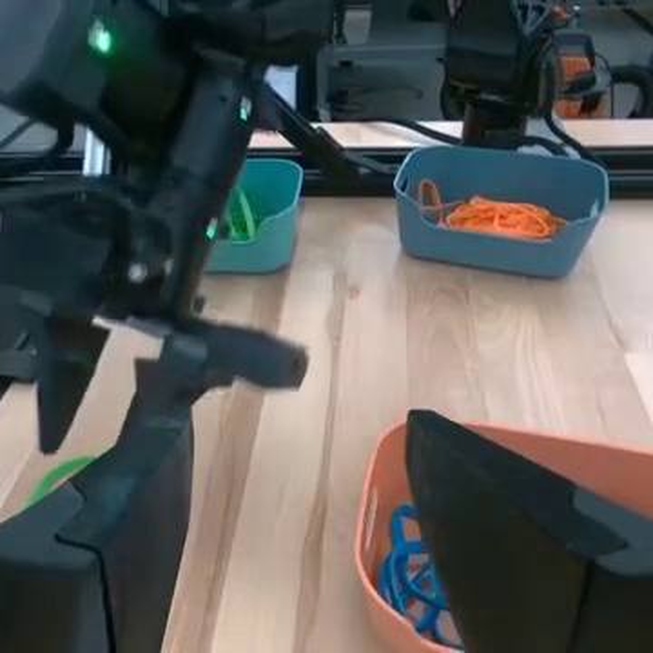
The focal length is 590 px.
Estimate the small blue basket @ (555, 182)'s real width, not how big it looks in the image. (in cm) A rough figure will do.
About 15 centimetres, judging by the image.
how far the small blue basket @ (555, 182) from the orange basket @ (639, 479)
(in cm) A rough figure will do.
Just about 30 centimetres.
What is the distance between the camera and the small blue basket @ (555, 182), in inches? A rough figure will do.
Roughly 19 inches.
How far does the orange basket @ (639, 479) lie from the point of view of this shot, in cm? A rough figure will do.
Its depth is about 27 centimetres.
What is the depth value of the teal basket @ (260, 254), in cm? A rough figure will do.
48 centimetres.
